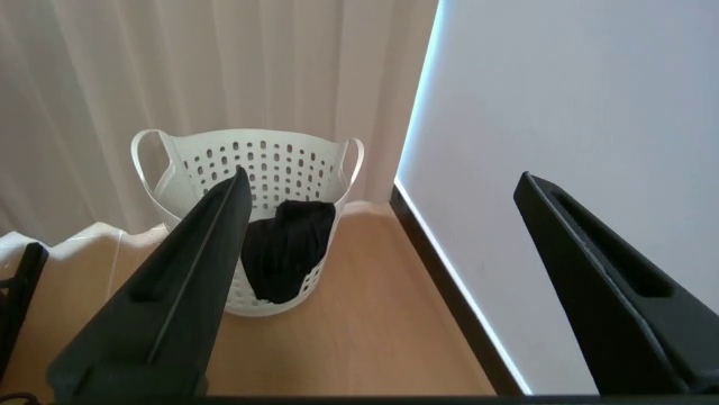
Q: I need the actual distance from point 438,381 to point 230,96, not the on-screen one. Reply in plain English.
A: The actual distance between point 438,381 and point 230,96 is close to 31.6 inches.
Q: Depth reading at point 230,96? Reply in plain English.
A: Judging by eye, point 230,96 is 33.6 inches from the camera.
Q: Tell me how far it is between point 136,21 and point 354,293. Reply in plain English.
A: The distance separating point 136,21 and point 354,293 is roughly 30.0 inches.
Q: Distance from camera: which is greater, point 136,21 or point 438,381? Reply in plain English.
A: Of point 136,21 and point 438,381, the one with the larger depth is point 438,381.
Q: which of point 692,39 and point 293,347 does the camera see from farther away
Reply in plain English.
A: From the camera's viewpoint, the farther of point 692,39 and point 293,347 is point 293,347.
